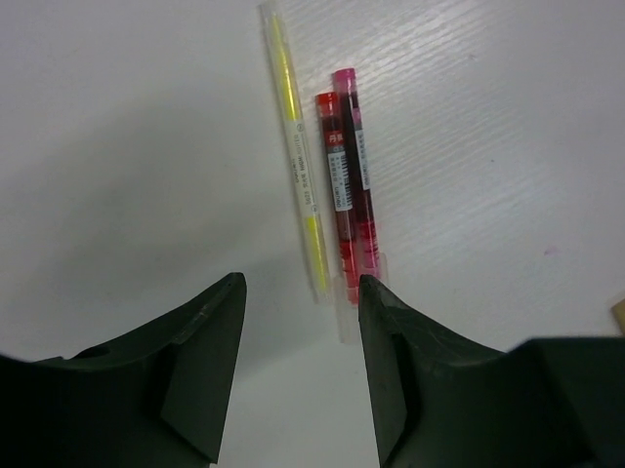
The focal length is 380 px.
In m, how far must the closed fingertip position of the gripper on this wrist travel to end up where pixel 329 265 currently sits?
0.06

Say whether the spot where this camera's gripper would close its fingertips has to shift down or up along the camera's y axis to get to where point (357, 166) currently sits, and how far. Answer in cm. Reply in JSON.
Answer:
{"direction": "up", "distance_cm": 5.2}

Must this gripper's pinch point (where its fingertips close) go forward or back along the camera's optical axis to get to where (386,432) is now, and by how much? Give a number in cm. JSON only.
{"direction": "back", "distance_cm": 5.6}

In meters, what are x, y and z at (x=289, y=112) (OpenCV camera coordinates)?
(-0.012, -0.061, 0.183)

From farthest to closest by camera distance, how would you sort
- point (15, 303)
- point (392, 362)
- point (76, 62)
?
1. point (15, 303)
2. point (76, 62)
3. point (392, 362)

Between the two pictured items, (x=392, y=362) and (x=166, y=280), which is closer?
(x=392, y=362)

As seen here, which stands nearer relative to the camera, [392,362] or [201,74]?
[392,362]

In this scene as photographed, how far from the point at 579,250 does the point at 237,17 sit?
23.0cm

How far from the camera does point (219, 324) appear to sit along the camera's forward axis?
0.11 meters

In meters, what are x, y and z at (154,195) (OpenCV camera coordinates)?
(-0.080, -0.021, 0.189)

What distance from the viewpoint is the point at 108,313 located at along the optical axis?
203 mm

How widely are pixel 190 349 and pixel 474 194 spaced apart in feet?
0.58

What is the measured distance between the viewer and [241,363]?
0.22 m

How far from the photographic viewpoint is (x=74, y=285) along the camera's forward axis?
196 millimetres

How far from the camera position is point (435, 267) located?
0.721ft

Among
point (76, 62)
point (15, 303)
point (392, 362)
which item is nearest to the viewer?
point (392, 362)

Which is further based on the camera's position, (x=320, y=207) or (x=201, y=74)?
(x=320, y=207)

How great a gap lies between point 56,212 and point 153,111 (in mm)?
70

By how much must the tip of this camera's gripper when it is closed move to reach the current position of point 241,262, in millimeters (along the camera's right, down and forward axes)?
(-33, -4, 55)

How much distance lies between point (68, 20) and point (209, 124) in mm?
71

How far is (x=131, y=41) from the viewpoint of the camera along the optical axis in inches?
6.63

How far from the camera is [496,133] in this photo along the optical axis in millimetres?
201

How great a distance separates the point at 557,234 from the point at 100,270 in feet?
0.84

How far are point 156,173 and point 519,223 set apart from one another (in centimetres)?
19.9

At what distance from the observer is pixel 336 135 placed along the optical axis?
0.18 m

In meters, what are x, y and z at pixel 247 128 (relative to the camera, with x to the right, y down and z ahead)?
(-0.033, -0.054, 0.185)

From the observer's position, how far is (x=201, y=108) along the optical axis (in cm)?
18.0
